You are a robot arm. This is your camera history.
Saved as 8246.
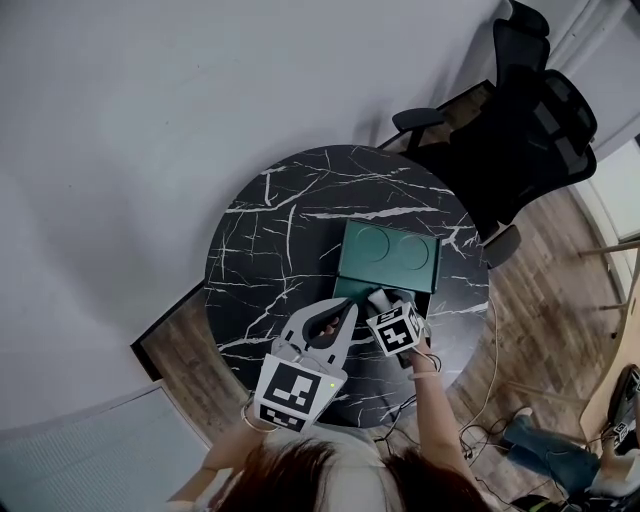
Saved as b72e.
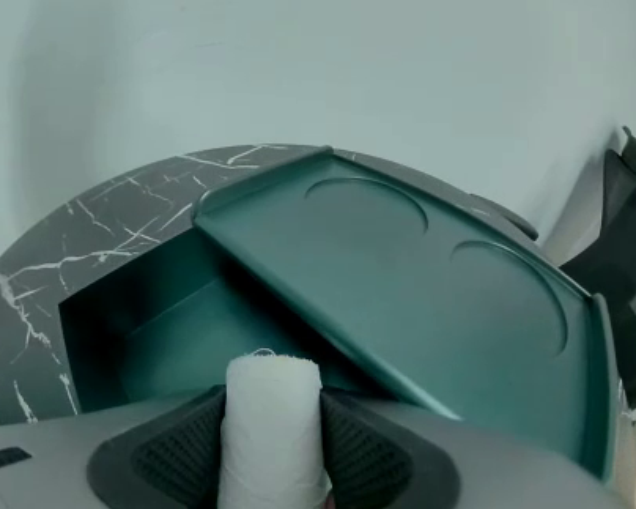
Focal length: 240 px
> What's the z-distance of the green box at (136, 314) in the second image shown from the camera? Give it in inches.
4.6 inches
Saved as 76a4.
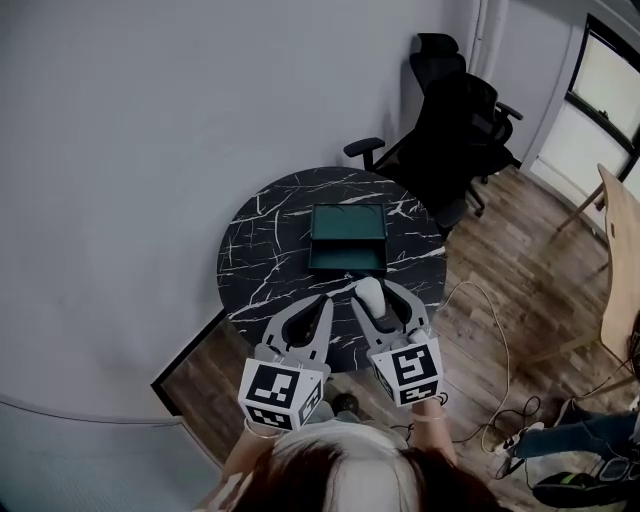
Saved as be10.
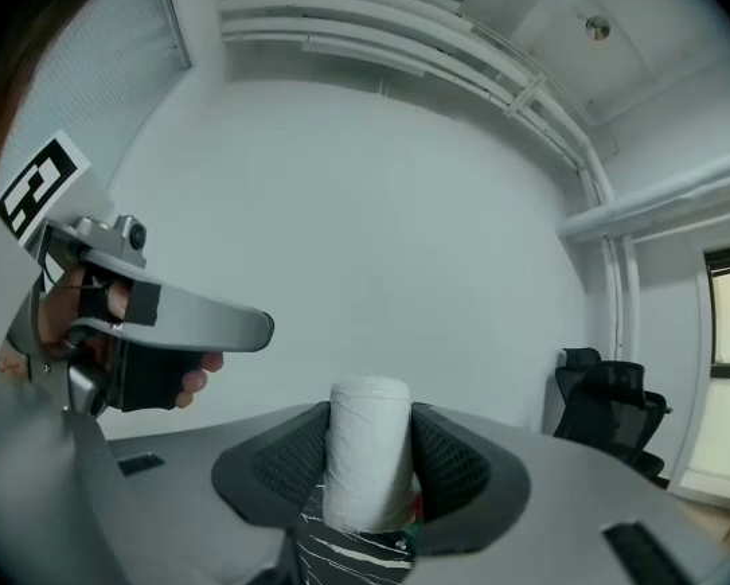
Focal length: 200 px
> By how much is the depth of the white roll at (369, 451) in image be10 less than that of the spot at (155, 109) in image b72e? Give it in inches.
12.5 inches
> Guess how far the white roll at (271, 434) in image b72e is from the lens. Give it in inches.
3.0 inches
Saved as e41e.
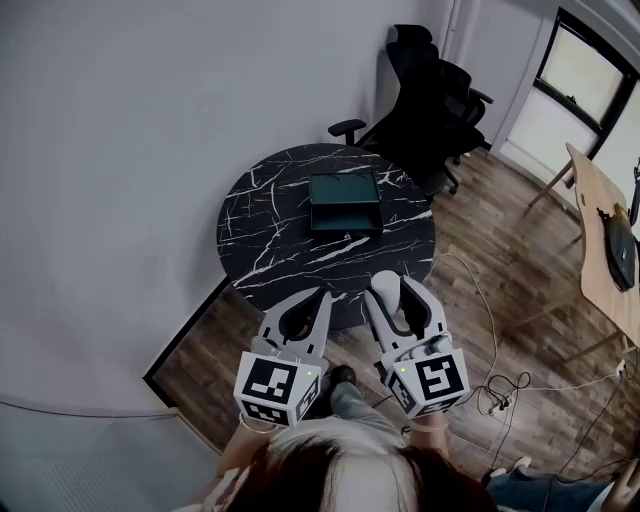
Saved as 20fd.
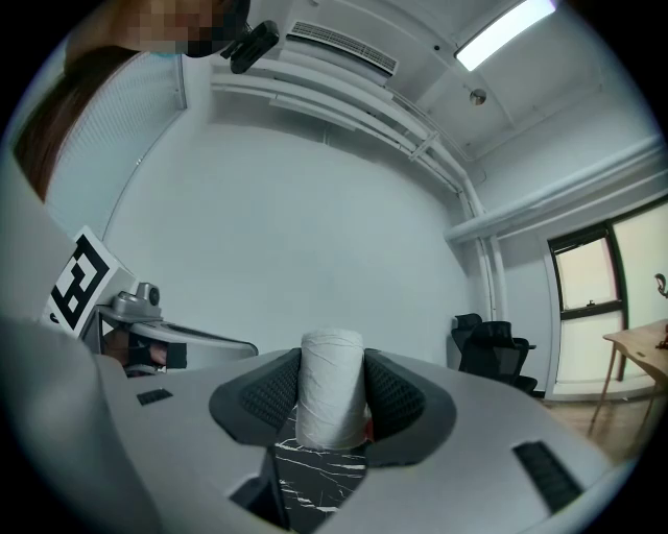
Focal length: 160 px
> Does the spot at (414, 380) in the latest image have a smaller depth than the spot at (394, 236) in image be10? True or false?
true
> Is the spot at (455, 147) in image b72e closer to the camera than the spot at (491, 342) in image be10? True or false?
true
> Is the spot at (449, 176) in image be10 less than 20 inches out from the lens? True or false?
false
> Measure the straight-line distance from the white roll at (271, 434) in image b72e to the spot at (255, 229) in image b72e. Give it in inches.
3.9 inches
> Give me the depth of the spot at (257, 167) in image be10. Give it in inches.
31.8 inches
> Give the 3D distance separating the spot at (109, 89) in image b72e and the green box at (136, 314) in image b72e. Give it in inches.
22.0 inches
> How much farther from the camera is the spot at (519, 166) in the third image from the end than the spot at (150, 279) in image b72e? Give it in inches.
44.8 inches
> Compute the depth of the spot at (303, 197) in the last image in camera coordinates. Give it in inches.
39.7 inches
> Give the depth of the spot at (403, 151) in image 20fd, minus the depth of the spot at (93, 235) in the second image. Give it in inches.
45.2 inches
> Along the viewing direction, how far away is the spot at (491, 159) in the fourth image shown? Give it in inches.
46.1 inches
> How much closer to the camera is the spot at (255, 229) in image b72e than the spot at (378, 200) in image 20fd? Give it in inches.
47.1 inches
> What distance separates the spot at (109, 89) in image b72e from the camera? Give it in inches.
13.0 inches
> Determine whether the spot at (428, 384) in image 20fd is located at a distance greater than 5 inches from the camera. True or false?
false
